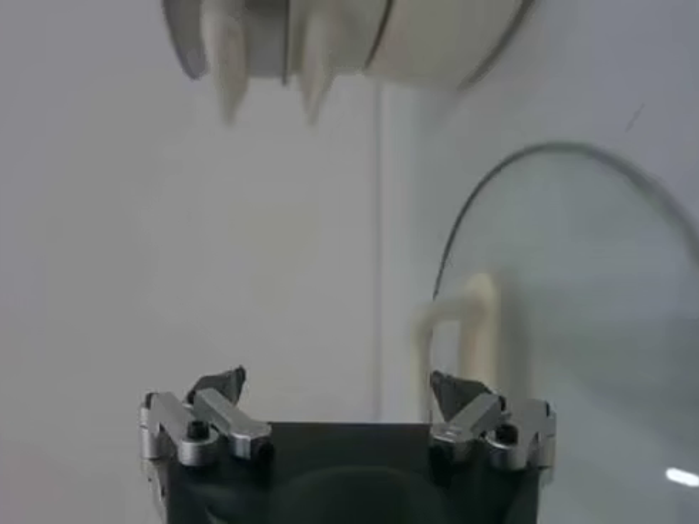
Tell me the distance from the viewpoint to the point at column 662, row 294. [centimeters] approximately 20.0 centimeters
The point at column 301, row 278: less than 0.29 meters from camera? nope
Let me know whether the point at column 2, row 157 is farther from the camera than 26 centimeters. yep
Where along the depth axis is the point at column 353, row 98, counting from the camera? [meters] approximately 0.671 meters
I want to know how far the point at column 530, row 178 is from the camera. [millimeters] approximately 294 millimeters
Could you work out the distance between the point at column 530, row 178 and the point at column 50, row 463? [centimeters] approximately 60.6 centimeters
